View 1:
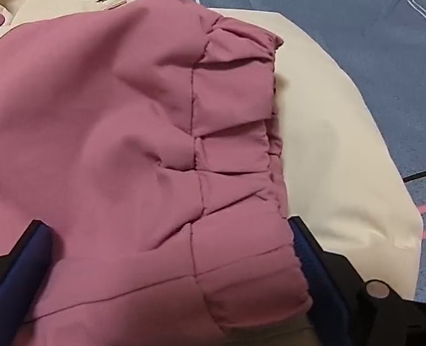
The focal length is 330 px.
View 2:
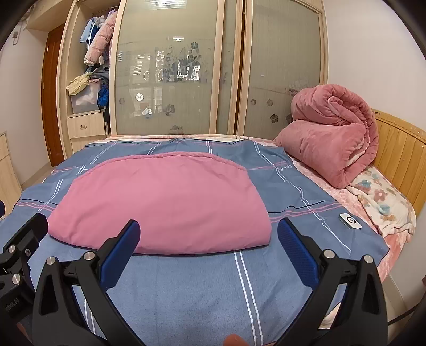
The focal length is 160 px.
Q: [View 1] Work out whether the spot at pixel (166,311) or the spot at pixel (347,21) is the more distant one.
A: spot at pixel (347,21)
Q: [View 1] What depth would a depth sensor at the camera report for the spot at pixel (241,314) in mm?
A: 82
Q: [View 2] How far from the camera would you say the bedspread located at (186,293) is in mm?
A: 233
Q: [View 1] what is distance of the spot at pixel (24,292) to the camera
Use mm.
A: 79
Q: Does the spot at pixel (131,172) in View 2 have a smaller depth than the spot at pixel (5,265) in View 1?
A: no
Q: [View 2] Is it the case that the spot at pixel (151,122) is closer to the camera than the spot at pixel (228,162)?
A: no
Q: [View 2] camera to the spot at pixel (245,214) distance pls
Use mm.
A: 351
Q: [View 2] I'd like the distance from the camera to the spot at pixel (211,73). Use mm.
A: 1026
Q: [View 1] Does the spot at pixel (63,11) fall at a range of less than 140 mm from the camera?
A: no
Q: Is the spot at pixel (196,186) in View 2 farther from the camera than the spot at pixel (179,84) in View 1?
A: yes
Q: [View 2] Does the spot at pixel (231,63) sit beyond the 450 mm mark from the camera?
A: yes
